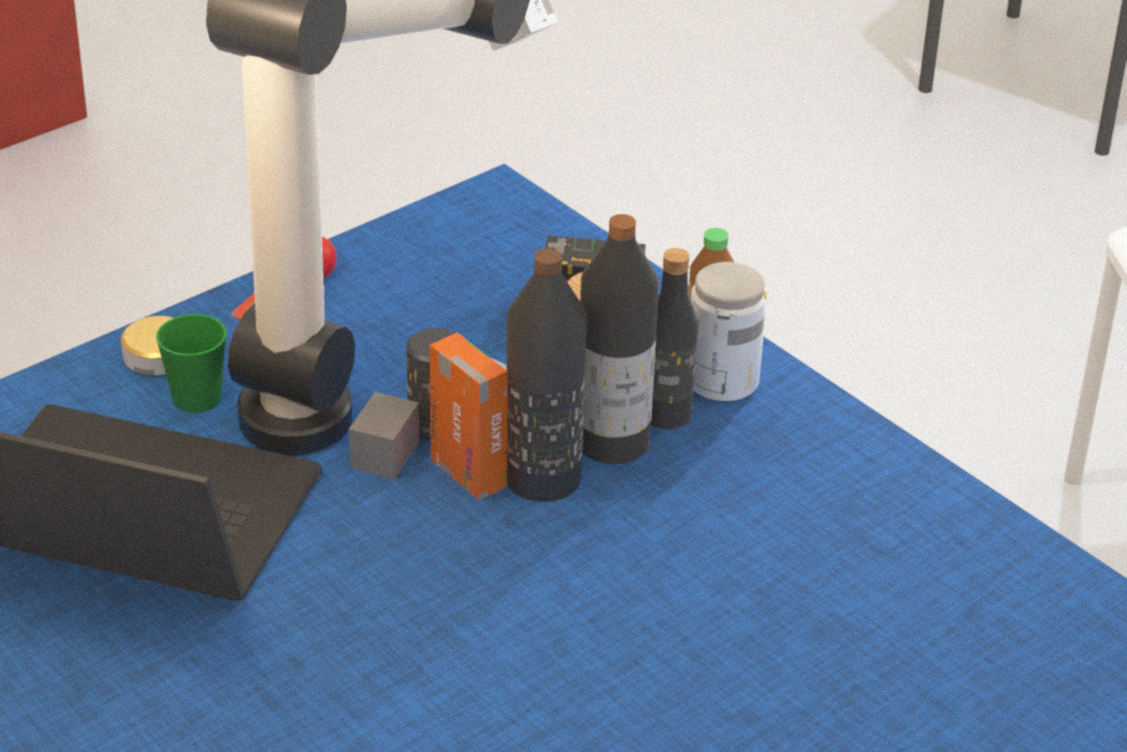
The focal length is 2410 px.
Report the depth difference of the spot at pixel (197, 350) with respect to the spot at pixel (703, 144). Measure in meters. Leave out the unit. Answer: -1.67
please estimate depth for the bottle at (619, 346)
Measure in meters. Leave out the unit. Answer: 2.72
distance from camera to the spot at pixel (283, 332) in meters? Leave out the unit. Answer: 2.74
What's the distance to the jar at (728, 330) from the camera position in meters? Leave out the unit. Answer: 2.85
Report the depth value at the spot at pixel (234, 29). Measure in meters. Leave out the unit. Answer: 2.52
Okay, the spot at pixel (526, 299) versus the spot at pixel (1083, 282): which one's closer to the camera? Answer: spot at pixel (526, 299)
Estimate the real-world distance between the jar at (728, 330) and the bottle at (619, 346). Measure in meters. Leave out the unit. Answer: 0.19
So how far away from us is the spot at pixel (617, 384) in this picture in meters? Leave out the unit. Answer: 2.75
